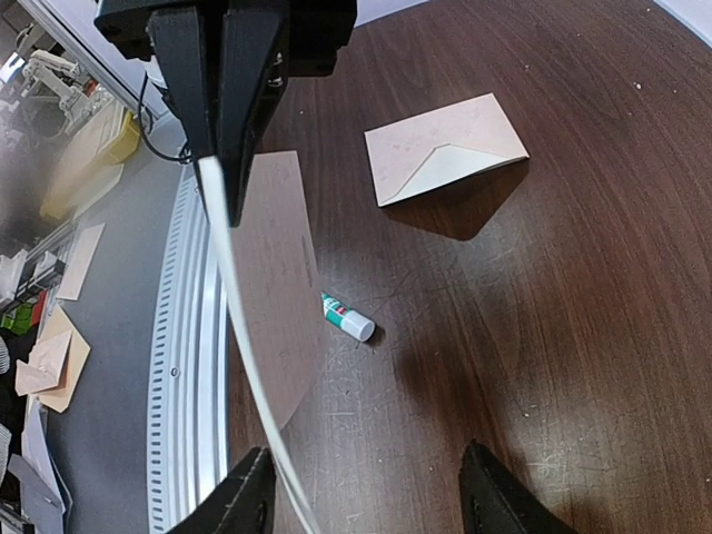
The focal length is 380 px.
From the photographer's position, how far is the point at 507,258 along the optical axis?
1.005 ft

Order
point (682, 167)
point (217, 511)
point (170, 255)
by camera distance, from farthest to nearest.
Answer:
point (170, 255), point (682, 167), point (217, 511)

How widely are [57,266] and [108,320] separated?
1.036 ft

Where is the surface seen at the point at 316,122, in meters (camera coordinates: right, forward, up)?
(-0.061, 0.488, 0.193)

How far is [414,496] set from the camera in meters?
0.250

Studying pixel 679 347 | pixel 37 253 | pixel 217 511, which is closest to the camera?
pixel 217 511

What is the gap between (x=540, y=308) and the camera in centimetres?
27.8

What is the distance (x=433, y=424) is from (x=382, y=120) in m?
0.345

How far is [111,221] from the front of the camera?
61.7 centimetres

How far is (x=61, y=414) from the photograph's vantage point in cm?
45.0

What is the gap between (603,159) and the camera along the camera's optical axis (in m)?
0.307

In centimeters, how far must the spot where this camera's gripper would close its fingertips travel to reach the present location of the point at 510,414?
20.1

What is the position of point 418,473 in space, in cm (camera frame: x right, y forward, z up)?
(4.4, 25.7, -16.0)

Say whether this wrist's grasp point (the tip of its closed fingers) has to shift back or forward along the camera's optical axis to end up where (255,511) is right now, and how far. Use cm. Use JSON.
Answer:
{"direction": "back", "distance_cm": 1.7}

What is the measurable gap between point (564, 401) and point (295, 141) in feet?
1.424

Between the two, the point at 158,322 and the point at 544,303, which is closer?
the point at 544,303

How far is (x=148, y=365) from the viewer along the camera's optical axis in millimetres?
411

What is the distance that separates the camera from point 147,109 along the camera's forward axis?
709mm

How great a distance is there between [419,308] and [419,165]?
0.516 feet

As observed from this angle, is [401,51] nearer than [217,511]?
No

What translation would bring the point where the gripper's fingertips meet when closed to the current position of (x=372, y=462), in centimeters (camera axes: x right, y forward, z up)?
(0.7, 18.2, -10.3)

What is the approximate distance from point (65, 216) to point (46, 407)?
498 mm

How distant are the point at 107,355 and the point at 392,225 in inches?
17.48

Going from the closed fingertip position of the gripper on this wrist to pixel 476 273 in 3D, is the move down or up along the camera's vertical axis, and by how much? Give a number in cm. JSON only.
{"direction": "up", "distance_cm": 4.7}

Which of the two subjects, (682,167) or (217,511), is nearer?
(217,511)

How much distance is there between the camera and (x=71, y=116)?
102.8cm

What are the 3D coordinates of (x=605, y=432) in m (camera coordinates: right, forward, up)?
(0.178, 0.216, -0.122)
